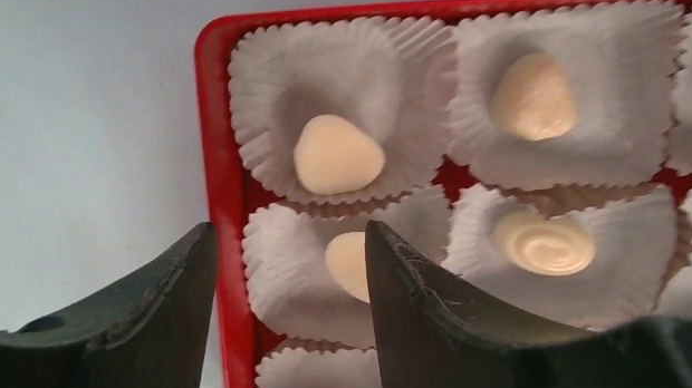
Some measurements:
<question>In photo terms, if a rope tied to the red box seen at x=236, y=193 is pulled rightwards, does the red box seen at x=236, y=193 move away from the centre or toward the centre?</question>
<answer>toward the centre</answer>
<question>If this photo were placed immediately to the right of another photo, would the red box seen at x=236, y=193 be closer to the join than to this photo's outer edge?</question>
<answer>yes</answer>
